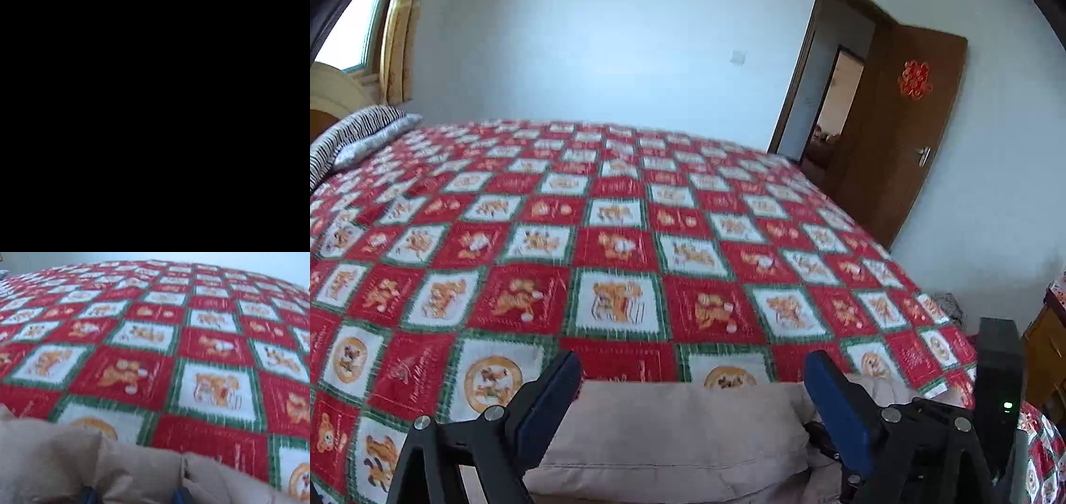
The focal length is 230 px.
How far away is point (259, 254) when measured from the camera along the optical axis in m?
1.520

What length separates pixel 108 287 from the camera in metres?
0.554

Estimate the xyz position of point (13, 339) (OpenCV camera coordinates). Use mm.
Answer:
(-234, -77, 341)

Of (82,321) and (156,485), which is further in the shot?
(82,321)

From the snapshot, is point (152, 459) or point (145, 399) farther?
point (145, 399)

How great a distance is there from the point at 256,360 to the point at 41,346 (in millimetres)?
289

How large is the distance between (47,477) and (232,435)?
147mm

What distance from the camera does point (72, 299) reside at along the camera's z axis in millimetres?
488

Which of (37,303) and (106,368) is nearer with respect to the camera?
(106,368)

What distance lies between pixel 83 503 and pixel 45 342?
28.2 cm

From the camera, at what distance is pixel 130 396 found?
217mm

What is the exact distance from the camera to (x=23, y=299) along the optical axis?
1.794 ft

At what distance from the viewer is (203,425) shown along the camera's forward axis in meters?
0.192

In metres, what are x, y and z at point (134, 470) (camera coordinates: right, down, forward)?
(-0.010, 0.045, 0.106)

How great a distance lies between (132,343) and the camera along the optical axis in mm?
298

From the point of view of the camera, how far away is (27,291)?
0.621m

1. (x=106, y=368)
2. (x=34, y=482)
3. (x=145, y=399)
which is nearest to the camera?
(x=34, y=482)

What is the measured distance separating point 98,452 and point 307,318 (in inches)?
21.26

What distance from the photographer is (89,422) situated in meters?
0.191

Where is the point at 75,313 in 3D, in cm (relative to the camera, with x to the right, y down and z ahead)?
(-14.5, -12.8, 41.1)

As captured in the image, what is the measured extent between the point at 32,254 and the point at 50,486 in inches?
91.36

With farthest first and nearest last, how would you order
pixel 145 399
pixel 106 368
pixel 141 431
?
pixel 106 368 → pixel 145 399 → pixel 141 431

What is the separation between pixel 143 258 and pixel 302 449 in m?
1.874
